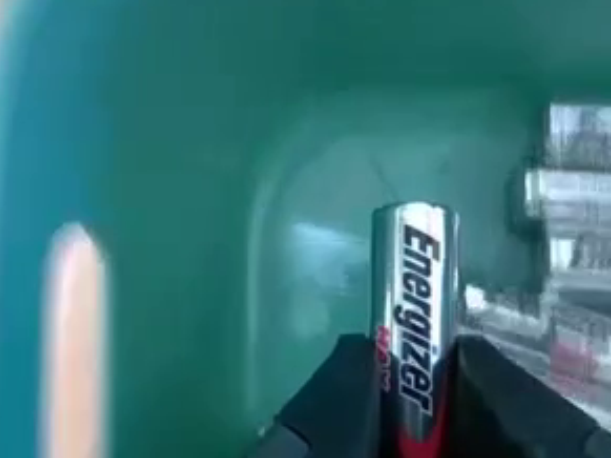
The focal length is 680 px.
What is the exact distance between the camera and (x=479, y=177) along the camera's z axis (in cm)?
14.6

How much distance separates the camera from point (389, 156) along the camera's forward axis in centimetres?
14.9

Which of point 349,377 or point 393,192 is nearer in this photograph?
point 349,377

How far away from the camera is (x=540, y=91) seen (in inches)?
5.67

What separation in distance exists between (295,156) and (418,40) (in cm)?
3.7

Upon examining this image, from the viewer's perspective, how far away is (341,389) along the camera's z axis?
8.3cm

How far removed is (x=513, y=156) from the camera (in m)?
0.145

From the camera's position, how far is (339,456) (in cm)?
6.7

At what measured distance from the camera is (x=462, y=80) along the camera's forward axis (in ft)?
0.472

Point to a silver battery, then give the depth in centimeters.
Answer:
[410,360], 9.0 centimeters

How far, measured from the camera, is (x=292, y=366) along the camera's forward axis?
14.7 cm

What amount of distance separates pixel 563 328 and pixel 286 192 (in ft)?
0.213

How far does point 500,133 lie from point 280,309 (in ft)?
0.202

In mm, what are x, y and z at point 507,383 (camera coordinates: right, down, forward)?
(25, 19, 83)

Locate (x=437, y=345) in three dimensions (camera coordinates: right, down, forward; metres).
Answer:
(0.018, 0.016, 0.090)

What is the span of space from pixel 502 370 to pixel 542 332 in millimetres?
40

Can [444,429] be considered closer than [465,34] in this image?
Yes
